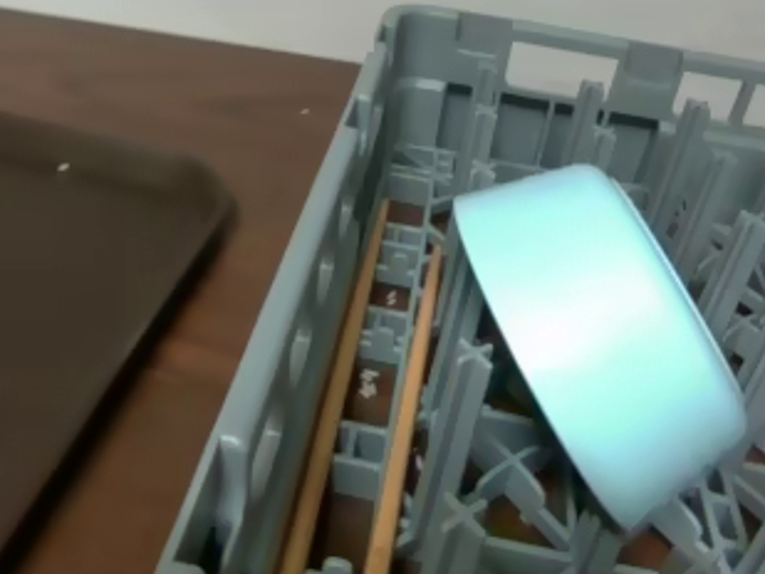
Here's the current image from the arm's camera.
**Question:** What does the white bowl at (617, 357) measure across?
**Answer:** 5.2 centimeters.

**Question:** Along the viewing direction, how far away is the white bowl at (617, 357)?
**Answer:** 21.5 centimeters.

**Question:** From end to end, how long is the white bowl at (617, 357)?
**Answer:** 9.7 centimeters.

